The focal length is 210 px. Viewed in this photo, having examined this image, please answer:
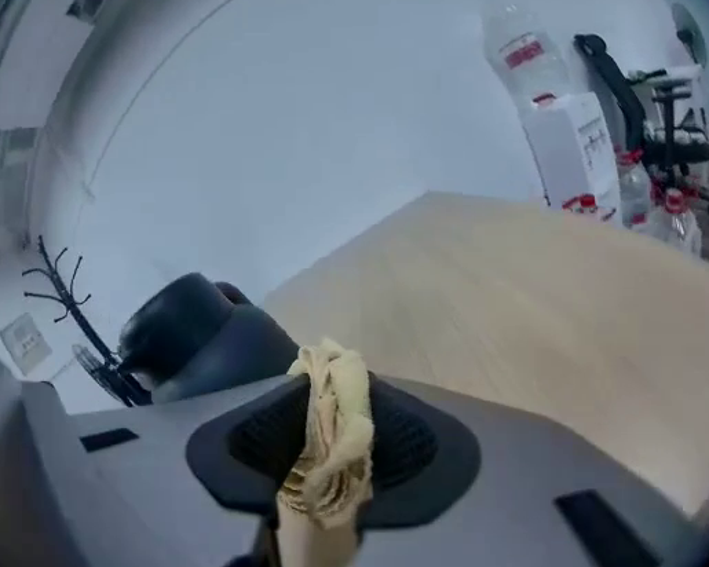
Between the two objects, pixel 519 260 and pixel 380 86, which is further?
pixel 380 86

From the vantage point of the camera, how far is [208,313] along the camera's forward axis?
0.461 feet

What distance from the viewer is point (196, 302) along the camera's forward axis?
0.14 meters

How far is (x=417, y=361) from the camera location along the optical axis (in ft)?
0.83

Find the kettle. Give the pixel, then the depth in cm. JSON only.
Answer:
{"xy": [186, 315], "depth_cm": 12.8}

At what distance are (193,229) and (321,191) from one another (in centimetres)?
75.9

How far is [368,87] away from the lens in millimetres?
702

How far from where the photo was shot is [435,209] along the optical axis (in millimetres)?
659

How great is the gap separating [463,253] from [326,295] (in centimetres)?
37.8

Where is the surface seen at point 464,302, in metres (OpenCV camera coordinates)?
(0.158, 0.028, 0.287)

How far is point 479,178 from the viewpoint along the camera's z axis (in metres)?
0.89

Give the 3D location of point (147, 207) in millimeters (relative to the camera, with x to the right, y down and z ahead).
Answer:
(-1236, -448, 866)

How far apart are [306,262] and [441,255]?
0.76 metres

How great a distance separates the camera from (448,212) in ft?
1.91

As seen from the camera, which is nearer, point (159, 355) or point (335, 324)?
point (159, 355)

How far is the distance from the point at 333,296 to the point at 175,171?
1125 millimetres

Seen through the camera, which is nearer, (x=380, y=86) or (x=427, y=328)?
(x=427, y=328)

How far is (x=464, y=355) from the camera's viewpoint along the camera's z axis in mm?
223
